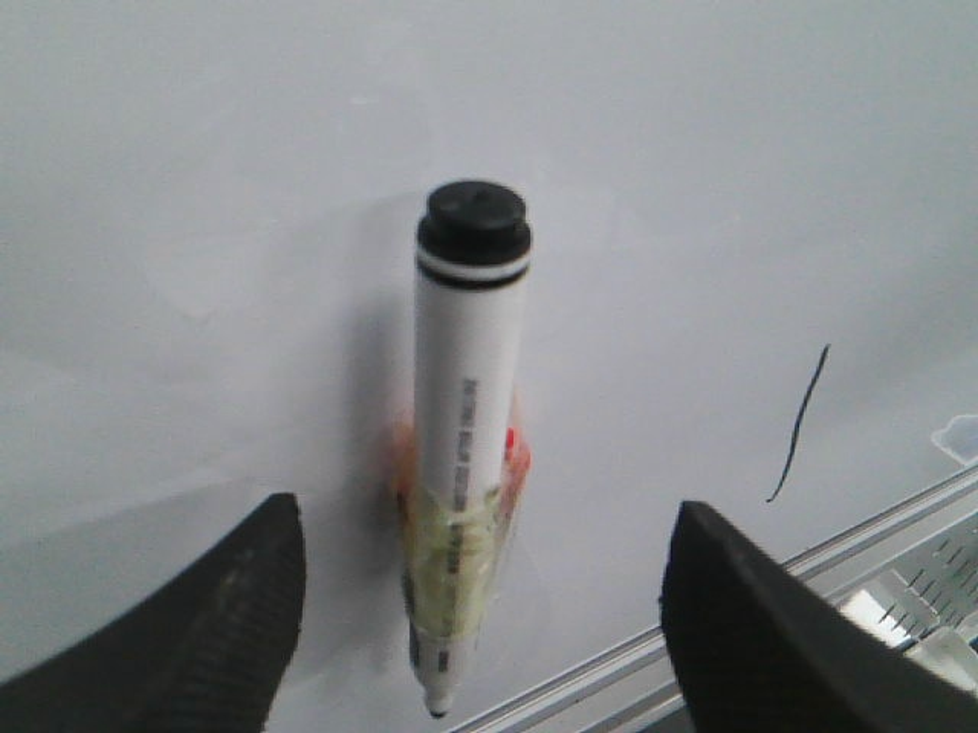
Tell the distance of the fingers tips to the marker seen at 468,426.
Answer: 0.8 inches
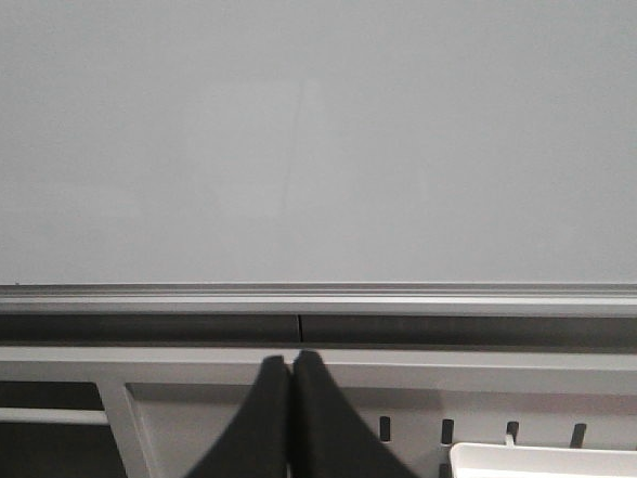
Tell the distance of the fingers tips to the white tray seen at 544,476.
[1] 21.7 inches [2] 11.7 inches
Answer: [2] 11.7 inches
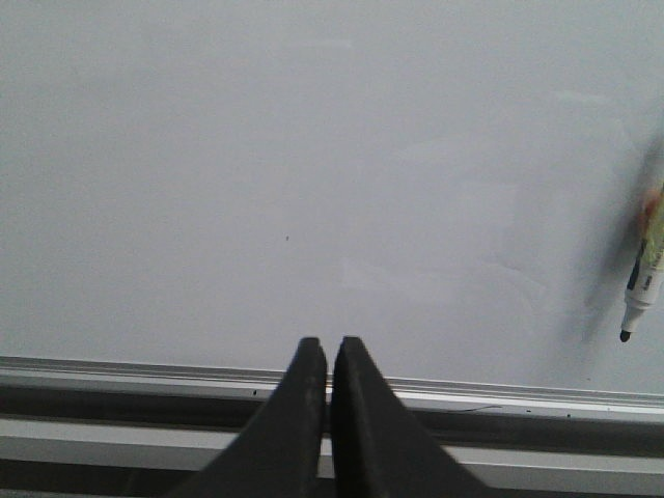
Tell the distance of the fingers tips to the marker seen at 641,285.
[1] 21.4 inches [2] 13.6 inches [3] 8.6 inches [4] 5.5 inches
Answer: [3] 8.6 inches
